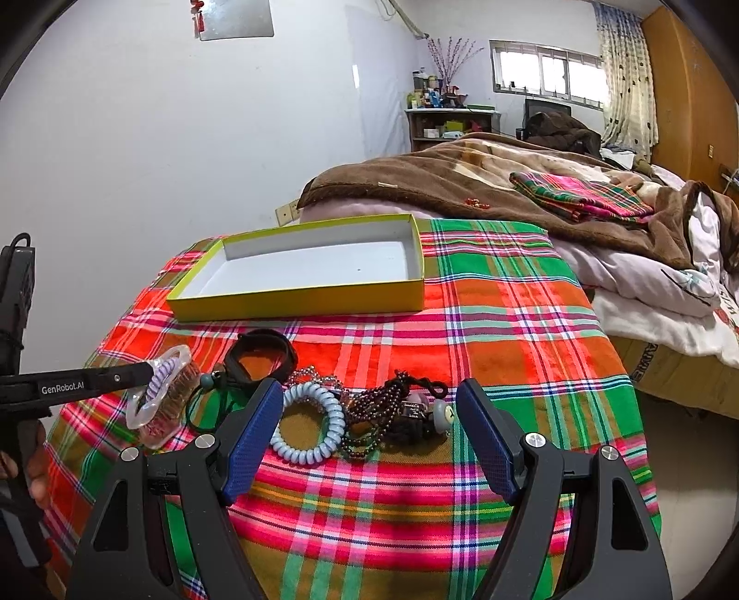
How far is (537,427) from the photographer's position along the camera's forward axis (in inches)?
5.71

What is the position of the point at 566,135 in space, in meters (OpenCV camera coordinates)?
(1.475, -1.292, 1.408)

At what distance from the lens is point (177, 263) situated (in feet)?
1.350

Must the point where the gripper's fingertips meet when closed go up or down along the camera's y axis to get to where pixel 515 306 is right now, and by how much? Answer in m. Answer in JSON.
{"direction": "up", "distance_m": 0.040}

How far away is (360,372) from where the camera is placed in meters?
0.201

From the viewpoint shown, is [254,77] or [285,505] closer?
[285,505]

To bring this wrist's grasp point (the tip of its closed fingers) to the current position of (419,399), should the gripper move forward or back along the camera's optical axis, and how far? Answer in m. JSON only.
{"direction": "forward", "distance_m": 0.035}

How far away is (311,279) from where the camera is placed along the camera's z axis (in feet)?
1.000

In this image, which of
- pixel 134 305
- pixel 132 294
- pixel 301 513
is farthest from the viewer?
pixel 132 294

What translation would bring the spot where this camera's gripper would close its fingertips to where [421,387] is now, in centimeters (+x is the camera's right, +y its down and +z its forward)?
(3.3, 1.1, 4.1)

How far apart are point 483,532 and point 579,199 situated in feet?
1.983

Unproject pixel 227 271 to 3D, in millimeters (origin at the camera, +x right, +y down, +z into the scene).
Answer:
(-192, -54, 357)

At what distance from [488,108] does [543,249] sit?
2349 millimetres

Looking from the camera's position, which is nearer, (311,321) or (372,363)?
(372,363)

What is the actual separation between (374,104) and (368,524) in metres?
2.054

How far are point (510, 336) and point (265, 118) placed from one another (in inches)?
49.76

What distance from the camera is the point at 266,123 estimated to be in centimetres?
98.0

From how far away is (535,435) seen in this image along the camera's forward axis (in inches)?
2.76

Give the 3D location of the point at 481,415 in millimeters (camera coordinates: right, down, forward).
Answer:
(39, 36, 87)

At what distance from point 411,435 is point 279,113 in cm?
135.4

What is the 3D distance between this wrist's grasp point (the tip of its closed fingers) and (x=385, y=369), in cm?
7.2

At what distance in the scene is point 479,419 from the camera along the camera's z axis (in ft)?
0.288

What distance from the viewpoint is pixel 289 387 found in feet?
0.642

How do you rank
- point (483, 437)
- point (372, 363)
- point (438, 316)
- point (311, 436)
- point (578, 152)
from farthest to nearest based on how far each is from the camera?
point (578, 152) → point (438, 316) → point (372, 363) → point (311, 436) → point (483, 437)

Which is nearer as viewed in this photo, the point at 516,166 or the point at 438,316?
the point at 438,316

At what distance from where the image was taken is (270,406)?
3.88 inches

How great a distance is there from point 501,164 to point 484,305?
2.462ft
